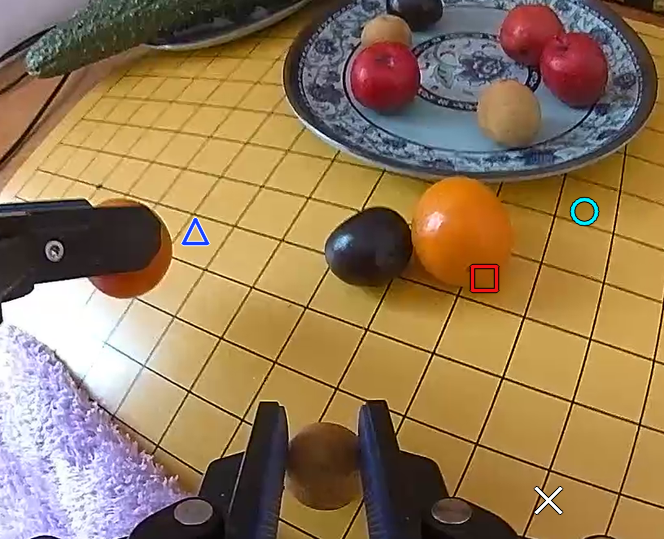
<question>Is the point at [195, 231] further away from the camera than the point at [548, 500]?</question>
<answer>yes</answer>
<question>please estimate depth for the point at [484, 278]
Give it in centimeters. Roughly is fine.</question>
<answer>15 centimetres</answer>
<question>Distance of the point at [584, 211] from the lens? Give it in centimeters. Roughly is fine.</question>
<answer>17 centimetres</answer>
